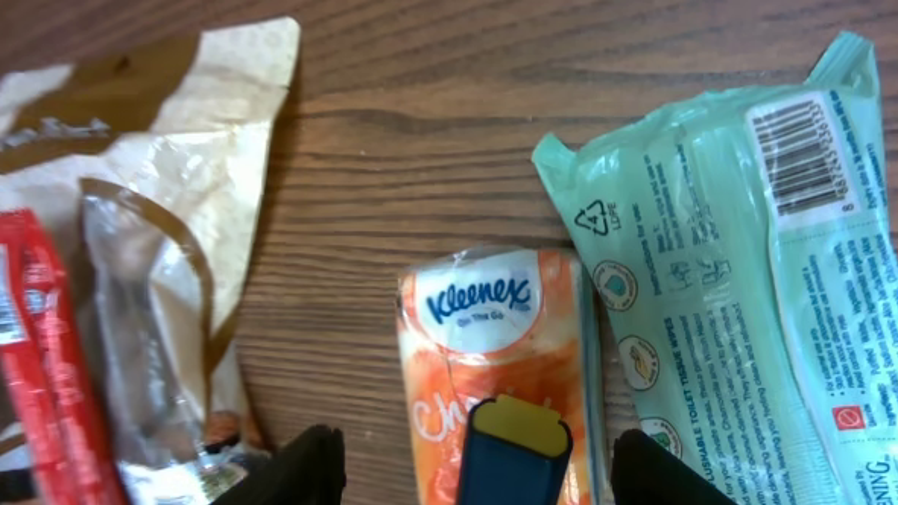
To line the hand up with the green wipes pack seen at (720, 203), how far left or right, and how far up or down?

6 cm right, 4 cm up

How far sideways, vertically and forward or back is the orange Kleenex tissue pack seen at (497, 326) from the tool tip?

0 cm right, 1 cm up, 4 cm forward

